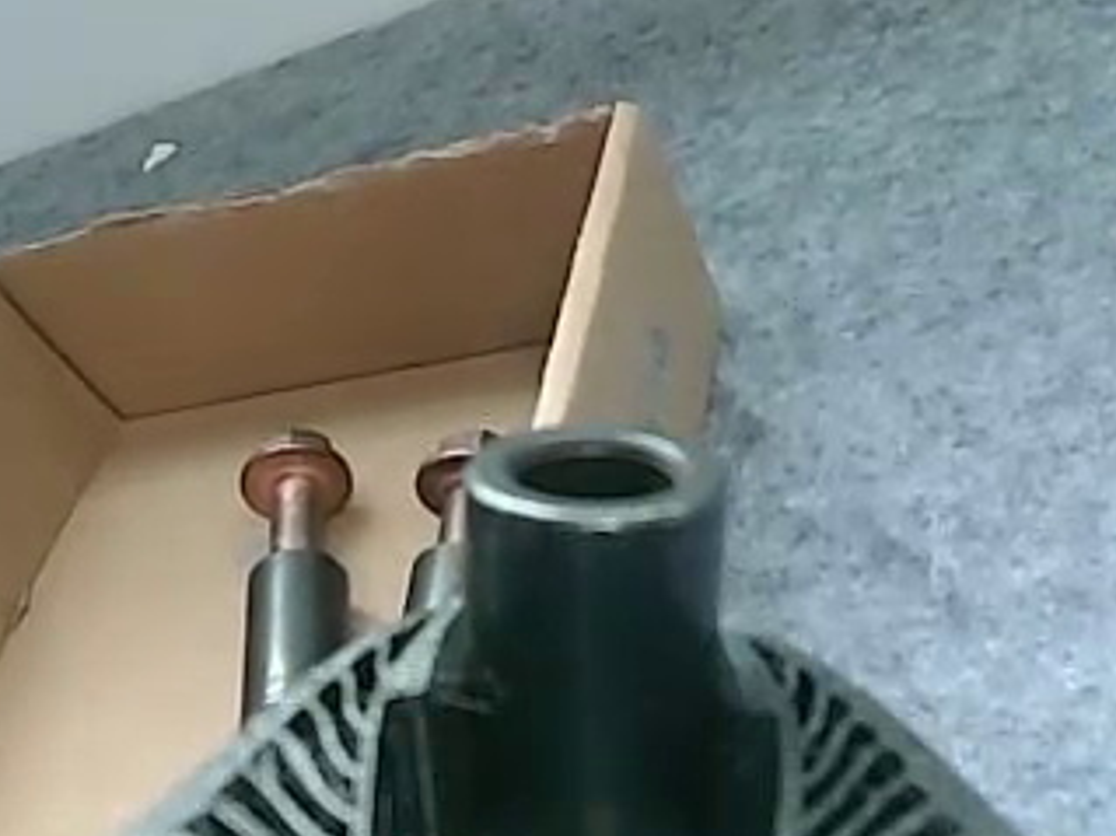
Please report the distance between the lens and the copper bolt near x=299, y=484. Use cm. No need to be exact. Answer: around 30 centimeters
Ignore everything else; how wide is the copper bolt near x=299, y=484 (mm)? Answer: around 18 millimeters
